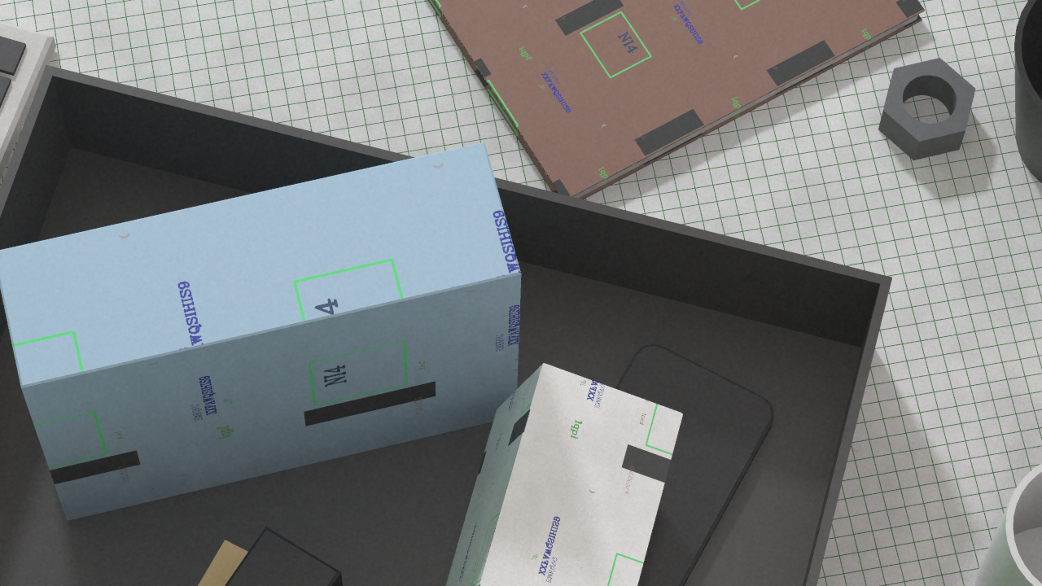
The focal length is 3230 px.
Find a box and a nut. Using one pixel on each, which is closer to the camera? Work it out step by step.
Box: pixel (266, 330), depth ≈ 127.5 cm
Nut: pixel (937, 87), depth ≈ 149.1 cm
Comparison: 127.5 < 149.1
Closer to the camera: box
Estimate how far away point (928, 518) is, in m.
1.42
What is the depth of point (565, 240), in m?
1.43
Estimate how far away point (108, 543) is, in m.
1.41
